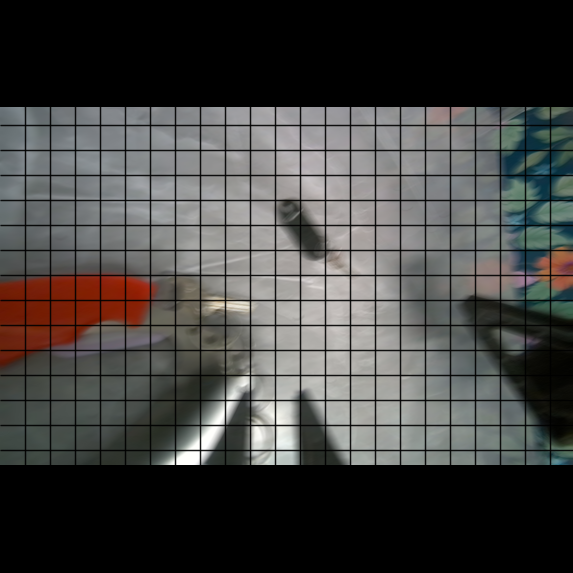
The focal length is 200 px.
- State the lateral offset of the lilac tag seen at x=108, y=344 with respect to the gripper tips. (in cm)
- Left: 7.6 centimetres
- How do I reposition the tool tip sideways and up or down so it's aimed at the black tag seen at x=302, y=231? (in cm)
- Right: 2.3 centimetres / up: 5.6 centimetres
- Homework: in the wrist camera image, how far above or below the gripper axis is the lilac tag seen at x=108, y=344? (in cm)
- Up: 2.5 centimetres
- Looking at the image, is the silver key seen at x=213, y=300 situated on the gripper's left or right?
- Left
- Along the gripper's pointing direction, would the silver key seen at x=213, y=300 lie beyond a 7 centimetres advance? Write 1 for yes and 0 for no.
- 0
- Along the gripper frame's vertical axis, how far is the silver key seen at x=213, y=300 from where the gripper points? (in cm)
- Up: 3.0 centimetres
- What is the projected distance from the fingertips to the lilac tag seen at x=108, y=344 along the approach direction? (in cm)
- 1.1 centimetres
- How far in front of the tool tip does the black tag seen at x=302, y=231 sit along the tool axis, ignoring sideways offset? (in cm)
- 9.1 centimetres
